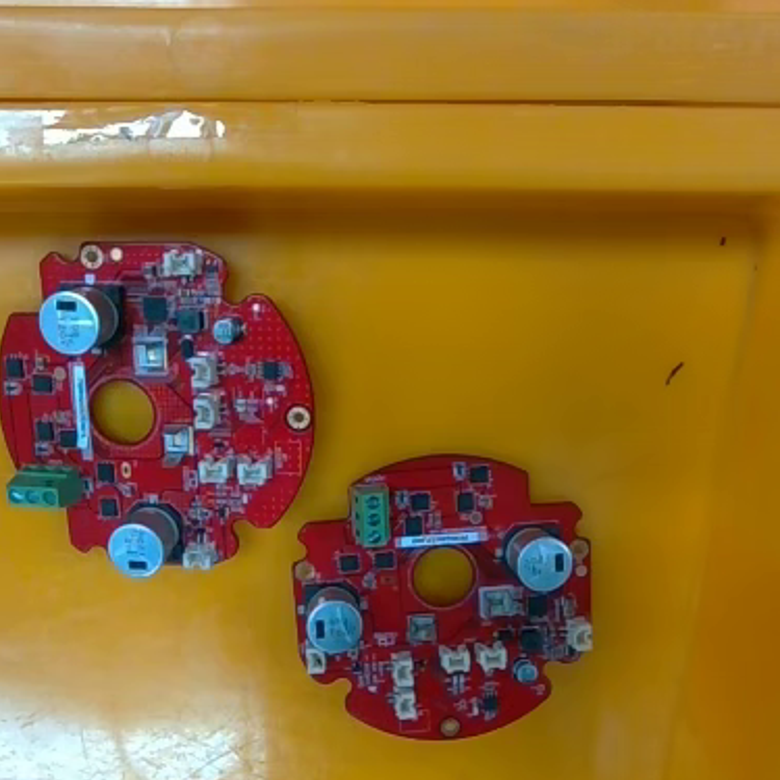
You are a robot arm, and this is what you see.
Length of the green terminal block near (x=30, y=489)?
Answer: 0.021 metres
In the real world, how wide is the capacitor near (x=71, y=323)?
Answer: 0.019 metres
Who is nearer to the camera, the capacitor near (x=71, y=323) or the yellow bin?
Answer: The yellow bin
